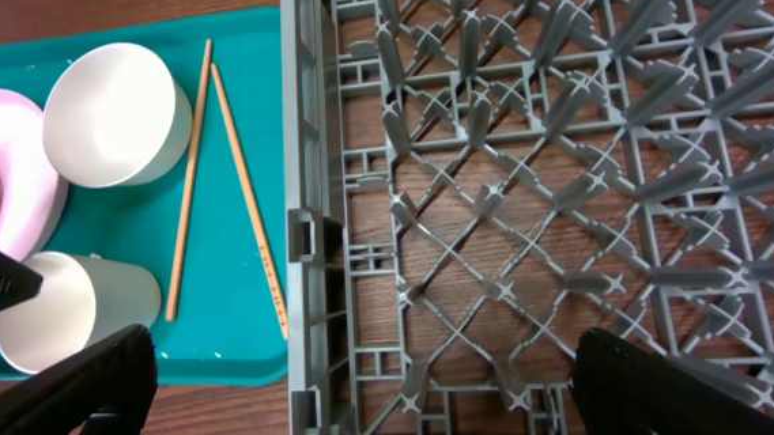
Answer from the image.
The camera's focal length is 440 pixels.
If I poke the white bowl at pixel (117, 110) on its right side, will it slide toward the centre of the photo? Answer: no
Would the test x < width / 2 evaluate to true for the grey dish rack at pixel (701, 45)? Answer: no
